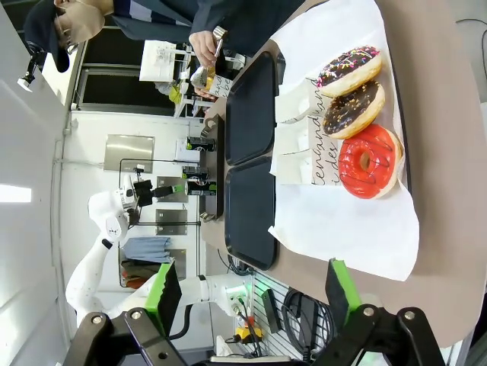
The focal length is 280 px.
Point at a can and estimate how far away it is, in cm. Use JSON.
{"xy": [200, 144], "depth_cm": 102.7}
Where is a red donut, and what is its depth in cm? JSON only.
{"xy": [369, 158], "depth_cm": 30.6}
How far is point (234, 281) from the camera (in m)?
1.143
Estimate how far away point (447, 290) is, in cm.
22.9
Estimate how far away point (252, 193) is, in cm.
72.8
